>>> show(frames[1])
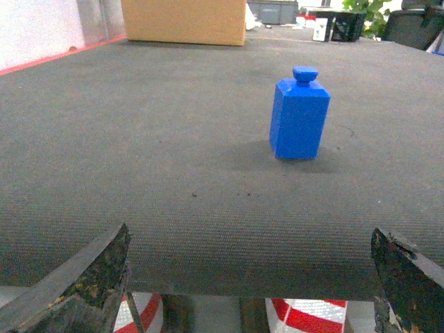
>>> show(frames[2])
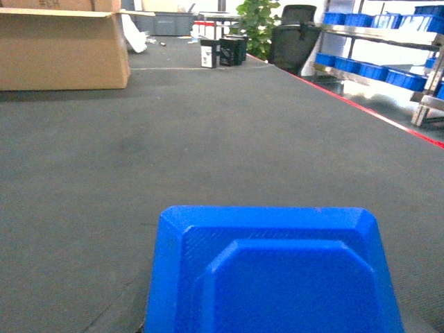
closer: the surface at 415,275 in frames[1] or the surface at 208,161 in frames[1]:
The surface at 415,275 in frames[1]
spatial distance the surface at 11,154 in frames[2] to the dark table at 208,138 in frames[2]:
41.8 cm
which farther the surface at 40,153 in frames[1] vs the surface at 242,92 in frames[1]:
The surface at 242,92 in frames[1]
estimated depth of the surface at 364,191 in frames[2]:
50.7 cm
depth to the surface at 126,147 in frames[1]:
31.4 cm
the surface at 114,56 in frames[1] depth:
79.1 cm
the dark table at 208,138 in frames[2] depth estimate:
68.1 cm
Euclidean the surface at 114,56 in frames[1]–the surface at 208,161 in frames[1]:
66.5 cm
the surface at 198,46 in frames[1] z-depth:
100.7 cm
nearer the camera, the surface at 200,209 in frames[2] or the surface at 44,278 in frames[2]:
The surface at 200,209 in frames[2]
